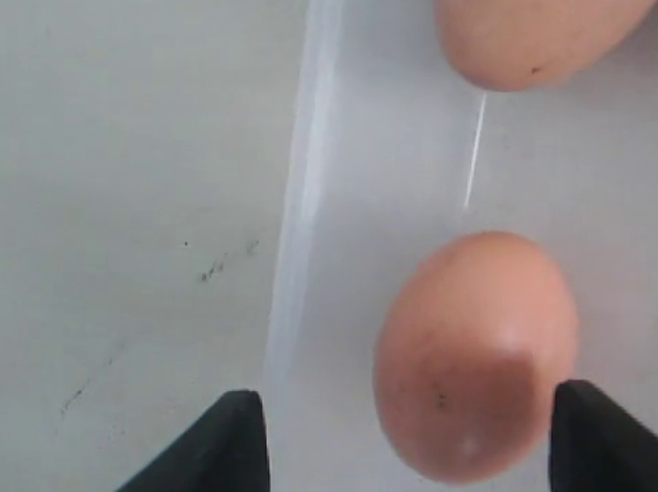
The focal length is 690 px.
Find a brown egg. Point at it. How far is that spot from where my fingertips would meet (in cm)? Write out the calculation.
Where the fingertips would meet: pixel (406, 438), depth ≈ 12.0 cm
Brown egg: pixel (476, 349), depth ≈ 13.4 cm
Ahead = object depth - fingertip depth = 13.4 - 12.0 = 1.4 cm
Right of the fingertips ≈ 1.4 cm
Down from the fingertips ≈ -1.3 cm
Distance = sqrt(ahead^2 + right^2 + down^2) = sqrt(1.4^2 + 1.4^2 + (-1.3)^2) = 2.4 cm
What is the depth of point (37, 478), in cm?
34.3
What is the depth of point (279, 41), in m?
0.226
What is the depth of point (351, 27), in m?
0.207
